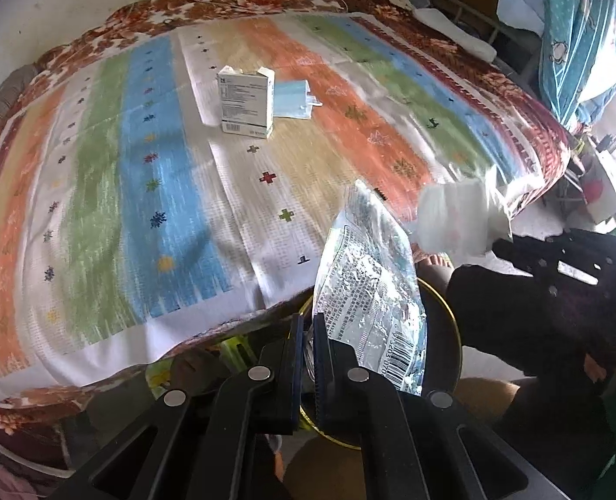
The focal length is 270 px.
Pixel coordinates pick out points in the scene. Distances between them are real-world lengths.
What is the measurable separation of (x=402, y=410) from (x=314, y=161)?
12.95 inches

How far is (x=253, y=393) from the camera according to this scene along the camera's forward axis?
0.230ft

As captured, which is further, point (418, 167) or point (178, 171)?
point (418, 167)

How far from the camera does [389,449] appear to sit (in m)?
0.048

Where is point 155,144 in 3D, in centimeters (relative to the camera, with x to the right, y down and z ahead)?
(-23.5, -16.5, 34.4)

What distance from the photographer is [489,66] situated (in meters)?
0.626

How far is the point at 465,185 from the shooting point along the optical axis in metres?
0.193

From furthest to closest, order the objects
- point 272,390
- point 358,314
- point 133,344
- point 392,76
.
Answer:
point 392,76
point 133,344
point 358,314
point 272,390

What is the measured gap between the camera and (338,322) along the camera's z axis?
129mm

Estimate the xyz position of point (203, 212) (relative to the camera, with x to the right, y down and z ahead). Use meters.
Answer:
(-0.123, -0.045, 0.299)

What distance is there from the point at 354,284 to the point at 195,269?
193 mm

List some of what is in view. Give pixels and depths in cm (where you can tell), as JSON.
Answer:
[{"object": "round gold-rimmed bin", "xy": [448, 315], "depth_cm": 34.3}, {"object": "clear printed plastic wrapper", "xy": [369, 291]}, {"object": "blue patterned cloth", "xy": [582, 43]}, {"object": "striped cloth", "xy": [129, 167], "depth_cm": 32.2}, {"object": "white carton box", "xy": [246, 101], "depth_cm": 30.8}, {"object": "blue face mask", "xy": [294, 99], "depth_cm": 38.5}]

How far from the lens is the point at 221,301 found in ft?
0.907

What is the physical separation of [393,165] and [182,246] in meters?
0.304

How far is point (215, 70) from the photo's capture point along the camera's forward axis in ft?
1.451

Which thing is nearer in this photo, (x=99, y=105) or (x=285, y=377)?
(x=285, y=377)

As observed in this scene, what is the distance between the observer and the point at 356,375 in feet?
0.258

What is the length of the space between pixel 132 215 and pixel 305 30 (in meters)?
0.701
